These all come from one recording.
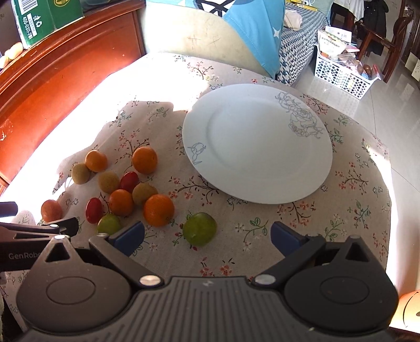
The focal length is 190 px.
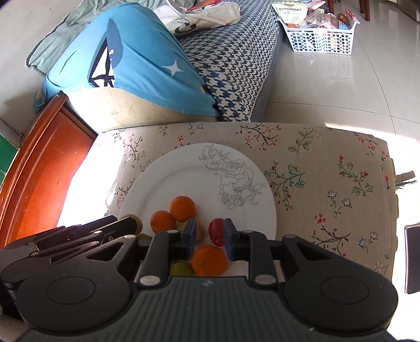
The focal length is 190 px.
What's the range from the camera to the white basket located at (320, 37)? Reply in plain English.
It's about 66.7 cm away.
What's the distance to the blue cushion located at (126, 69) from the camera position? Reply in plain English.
The camera is 22.6 cm from the blue cushion located at (126, 69).
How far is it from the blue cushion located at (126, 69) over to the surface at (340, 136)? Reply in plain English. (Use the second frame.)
It's about 29.4 cm.
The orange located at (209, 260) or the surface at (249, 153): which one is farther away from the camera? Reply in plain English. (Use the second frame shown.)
The surface at (249, 153), by depth.
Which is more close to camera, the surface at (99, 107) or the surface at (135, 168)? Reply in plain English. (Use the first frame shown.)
The surface at (135, 168), by the look of it.
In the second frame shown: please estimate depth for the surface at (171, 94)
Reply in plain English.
It's roughly 25.9 cm from the lens.
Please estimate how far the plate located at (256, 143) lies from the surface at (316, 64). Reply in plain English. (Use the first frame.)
That's roughly 107.4 cm.
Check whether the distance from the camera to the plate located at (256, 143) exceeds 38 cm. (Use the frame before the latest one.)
no
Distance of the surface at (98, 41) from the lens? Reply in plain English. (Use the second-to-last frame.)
28.3 cm, roughly.
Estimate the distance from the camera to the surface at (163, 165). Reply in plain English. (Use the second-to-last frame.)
The surface at (163, 165) sits about 24.2 cm away.
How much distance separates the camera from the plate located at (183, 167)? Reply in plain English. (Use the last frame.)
The camera is 25.4 cm from the plate located at (183, 167).
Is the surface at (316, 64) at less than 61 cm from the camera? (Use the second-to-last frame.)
no
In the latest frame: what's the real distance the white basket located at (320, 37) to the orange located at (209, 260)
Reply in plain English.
They're about 108.0 cm apart.
